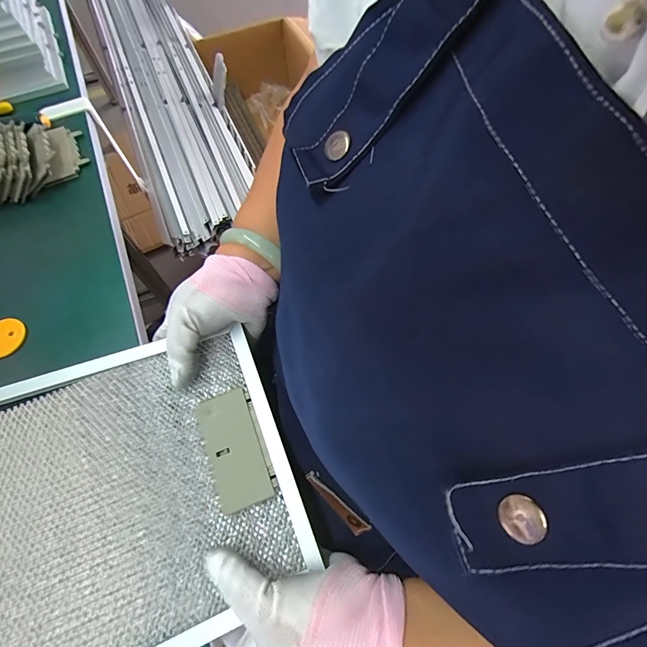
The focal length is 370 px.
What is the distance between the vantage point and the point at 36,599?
0.813ft

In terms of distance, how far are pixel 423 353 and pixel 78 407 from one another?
287mm

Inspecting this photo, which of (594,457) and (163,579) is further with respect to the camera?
(163,579)

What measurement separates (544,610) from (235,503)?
0.207 metres

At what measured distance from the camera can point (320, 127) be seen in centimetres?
18.8

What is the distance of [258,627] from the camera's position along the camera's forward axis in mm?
208

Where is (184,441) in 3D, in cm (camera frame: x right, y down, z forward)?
(-11.0, 9.3, 28.9)

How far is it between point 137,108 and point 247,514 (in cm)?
74.7

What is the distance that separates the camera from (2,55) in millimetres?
437

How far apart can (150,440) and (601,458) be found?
0.947ft

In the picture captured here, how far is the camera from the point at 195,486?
0.278m

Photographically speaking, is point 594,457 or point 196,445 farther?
point 196,445

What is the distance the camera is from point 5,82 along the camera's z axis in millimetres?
464

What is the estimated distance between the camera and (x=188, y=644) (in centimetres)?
23.5

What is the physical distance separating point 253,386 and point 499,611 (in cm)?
21.2

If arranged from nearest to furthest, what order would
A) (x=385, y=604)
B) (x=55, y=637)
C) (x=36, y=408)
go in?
(x=385, y=604) → (x=55, y=637) → (x=36, y=408)

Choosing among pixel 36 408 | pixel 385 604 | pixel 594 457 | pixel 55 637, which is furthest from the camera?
pixel 36 408

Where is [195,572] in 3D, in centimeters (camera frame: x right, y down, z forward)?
(-8.9, 17.4, 25.5)

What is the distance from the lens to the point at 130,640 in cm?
23.8

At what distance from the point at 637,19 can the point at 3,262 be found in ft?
1.654

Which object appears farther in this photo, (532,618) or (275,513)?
(275,513)

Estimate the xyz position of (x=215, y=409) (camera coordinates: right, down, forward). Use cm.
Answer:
(-8.6, 6.8, 29.0)

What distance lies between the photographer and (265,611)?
0.210m
